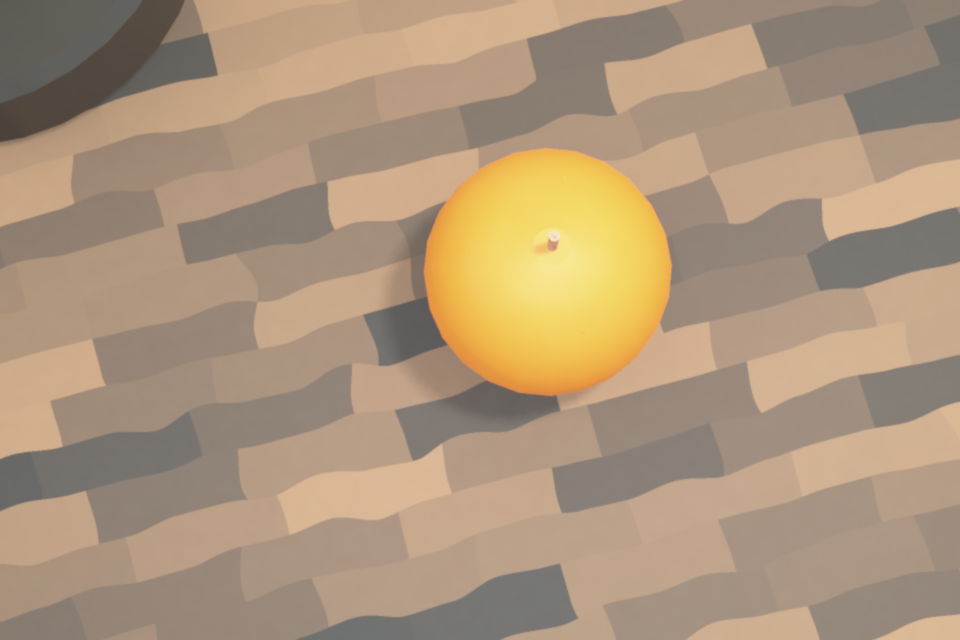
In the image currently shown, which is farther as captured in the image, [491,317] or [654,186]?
[654,186]

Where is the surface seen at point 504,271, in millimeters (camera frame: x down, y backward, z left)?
(-11, -350, -6)

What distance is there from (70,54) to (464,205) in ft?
0.368

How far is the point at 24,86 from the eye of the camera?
1.257ft

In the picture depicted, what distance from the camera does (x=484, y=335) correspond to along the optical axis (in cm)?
35.6

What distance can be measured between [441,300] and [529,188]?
0.035 meters

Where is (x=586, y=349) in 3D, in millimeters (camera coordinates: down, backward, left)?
(7, -355, -25)

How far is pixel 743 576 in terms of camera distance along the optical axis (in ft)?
1.287

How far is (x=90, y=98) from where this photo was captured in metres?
0.406

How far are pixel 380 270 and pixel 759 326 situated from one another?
0.105m

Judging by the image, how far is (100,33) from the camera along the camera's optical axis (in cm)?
38.5

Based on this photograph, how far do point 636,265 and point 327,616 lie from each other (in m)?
0.125

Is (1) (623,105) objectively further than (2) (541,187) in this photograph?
Yes

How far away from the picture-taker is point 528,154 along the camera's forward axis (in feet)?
1.208

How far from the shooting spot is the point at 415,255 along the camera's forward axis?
1.339 feet

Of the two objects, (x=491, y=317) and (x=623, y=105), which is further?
(x=623, y=105)

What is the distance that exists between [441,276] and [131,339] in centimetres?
9.7

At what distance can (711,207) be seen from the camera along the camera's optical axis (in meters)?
0.410

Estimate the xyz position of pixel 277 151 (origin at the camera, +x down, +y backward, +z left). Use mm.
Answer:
(-47, -414, 56)

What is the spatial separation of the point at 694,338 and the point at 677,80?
0.074 meters

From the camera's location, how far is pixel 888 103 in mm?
416
